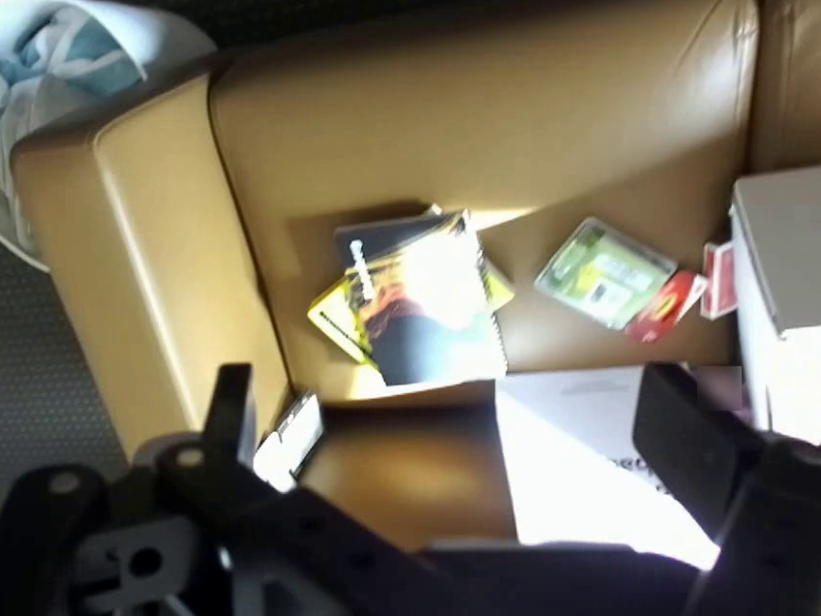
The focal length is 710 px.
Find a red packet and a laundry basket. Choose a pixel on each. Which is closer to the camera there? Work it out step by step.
Red packet: at (665, 306), depth ~ 78.9 cm
Laundry basket: at (169, 45), depth ~ 102.2 cm
Comparison: 78.9 < 102.2
Answer: red packet
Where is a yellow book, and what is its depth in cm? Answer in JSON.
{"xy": [336, 319], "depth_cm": 87.8}
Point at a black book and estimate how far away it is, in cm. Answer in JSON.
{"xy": [425, 313], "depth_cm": 82.0}
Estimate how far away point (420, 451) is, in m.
0.971
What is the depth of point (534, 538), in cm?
78.4
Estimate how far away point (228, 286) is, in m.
0.849
